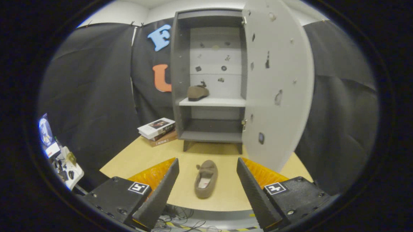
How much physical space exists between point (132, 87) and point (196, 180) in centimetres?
110.6

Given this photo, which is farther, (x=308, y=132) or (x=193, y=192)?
(x=308, y=132)

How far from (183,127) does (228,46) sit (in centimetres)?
68.5

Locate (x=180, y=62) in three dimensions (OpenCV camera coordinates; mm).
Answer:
(-141, -336, 566)

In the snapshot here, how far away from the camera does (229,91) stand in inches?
30.20

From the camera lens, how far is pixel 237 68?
700 mm

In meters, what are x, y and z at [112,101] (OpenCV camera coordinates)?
(-0.860, -0.158, 0.814)

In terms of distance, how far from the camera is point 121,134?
35.87 inches

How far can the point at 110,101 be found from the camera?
796mm

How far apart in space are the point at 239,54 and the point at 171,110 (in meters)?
0.75

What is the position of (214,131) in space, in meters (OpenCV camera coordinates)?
(0.045, 0.105, 0.681)

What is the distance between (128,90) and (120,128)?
43.2cm

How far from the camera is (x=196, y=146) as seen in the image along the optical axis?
2.440 feet

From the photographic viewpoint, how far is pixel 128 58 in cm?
85.0

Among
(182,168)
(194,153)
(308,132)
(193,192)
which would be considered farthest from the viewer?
(308,132)

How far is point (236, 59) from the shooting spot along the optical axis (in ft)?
2.22

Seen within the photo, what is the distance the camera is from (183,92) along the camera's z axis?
0.67 meters

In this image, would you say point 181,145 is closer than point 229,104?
No

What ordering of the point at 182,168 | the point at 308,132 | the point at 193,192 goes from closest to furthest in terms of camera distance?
the point at 193,192, the point at 182,168, the point at 308,132

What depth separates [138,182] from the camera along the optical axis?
0.08 meters

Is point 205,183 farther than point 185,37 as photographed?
No

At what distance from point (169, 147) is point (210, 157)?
28.7 cm

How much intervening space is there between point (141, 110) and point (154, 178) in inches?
43.74
